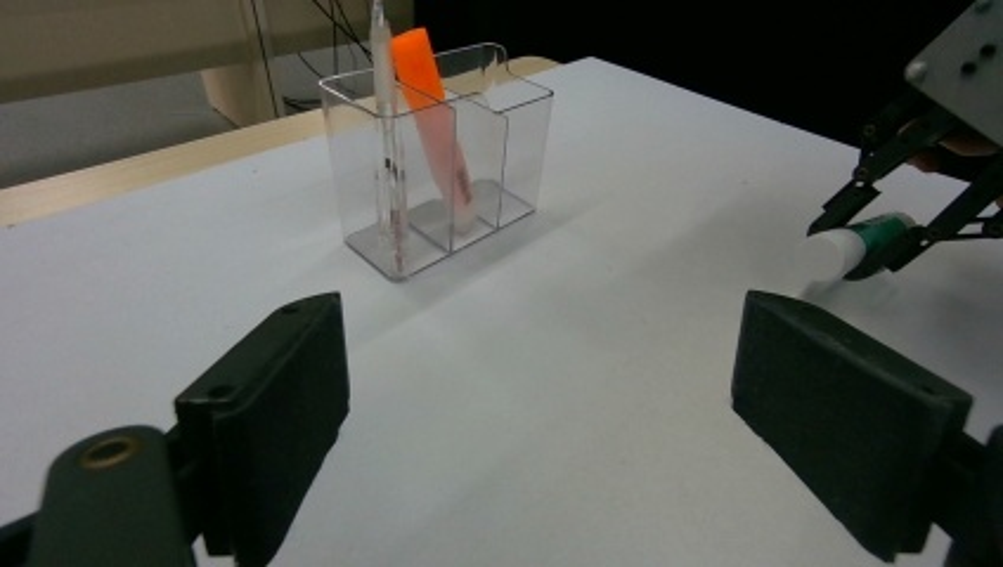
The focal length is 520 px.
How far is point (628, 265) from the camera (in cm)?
33.3
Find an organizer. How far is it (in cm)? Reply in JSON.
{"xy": [412, 157], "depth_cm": 25.7}
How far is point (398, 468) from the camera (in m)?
0.21
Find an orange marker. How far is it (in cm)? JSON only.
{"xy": [415, 64], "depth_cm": 28.4}
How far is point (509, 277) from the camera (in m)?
0.32
